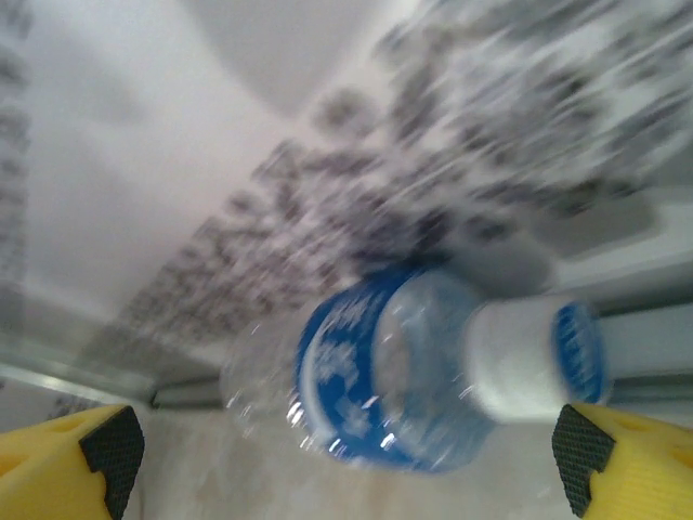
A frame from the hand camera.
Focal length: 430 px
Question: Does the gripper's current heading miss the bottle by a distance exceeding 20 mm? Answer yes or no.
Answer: No.

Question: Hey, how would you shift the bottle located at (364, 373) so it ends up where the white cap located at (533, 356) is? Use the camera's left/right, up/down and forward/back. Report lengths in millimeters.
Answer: right 40, then up 8, then back 17

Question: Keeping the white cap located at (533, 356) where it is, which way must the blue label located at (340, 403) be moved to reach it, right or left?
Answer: right

